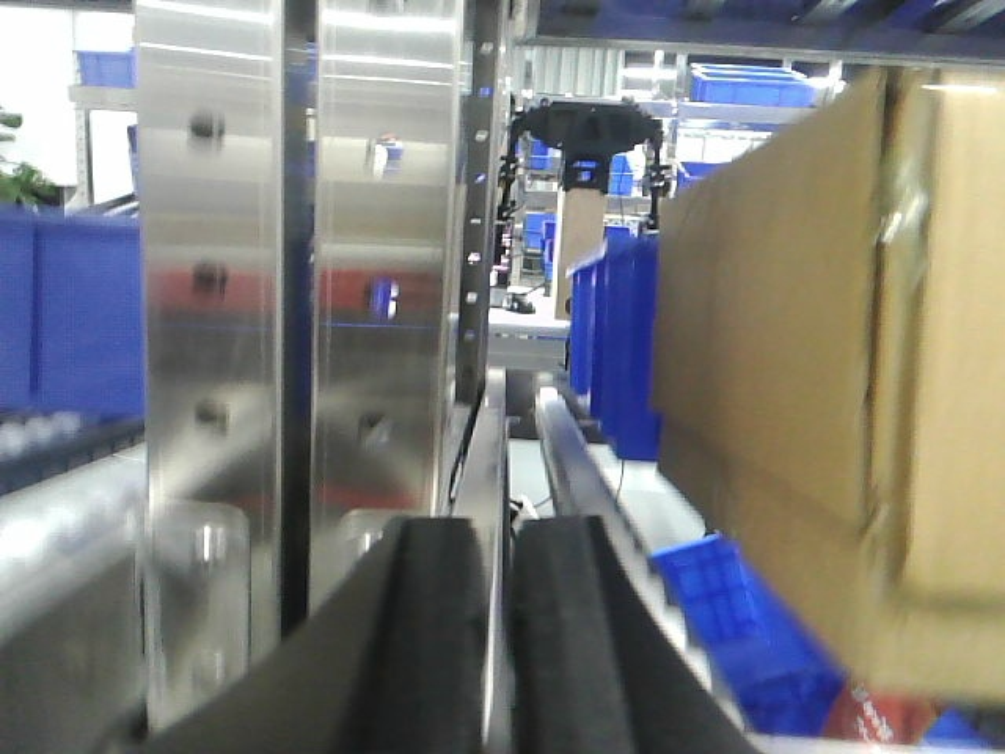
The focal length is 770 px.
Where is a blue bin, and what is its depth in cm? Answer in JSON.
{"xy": [88, 322], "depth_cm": 69.6}
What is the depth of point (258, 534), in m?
0.274
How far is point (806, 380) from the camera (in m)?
0.301
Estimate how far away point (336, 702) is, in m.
0.071
